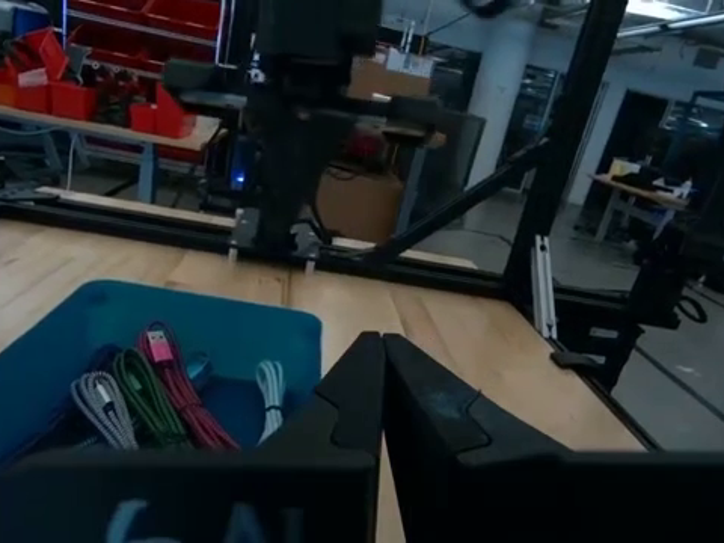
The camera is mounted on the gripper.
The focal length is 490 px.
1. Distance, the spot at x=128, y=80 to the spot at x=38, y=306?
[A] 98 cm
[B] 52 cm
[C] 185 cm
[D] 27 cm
C
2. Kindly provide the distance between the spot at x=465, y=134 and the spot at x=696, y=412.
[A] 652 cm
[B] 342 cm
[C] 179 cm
C
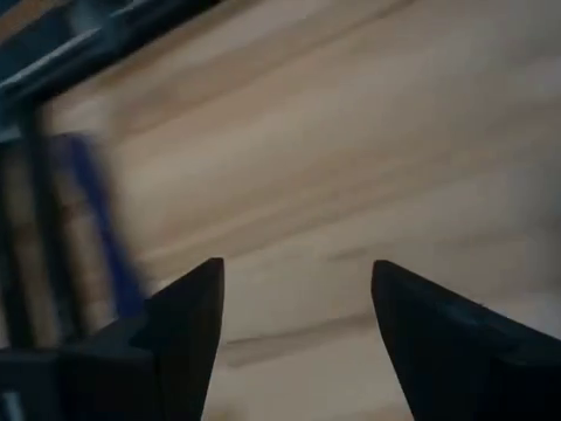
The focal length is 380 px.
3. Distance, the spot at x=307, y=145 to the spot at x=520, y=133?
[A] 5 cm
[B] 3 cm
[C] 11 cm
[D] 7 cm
C
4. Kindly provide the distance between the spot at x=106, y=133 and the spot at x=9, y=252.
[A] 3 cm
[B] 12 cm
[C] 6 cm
B
